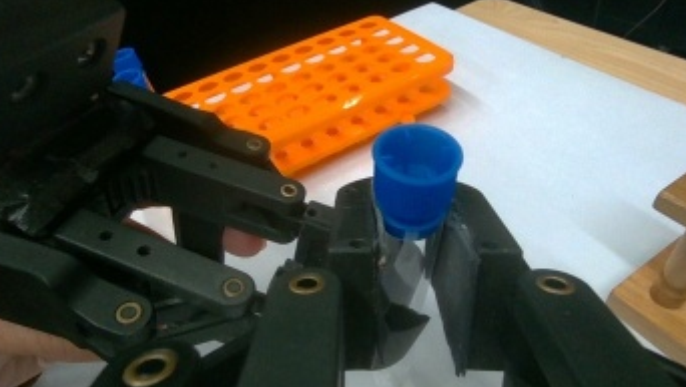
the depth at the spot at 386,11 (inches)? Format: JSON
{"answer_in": 48.8}

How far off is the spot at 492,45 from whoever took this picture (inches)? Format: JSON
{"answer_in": 17.2}

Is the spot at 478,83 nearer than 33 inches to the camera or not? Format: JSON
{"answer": true}

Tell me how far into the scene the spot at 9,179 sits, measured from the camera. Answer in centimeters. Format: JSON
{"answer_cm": 10.8}

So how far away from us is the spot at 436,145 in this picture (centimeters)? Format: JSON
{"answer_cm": 6.8}

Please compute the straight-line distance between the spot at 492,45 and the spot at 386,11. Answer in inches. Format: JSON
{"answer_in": 34.9}

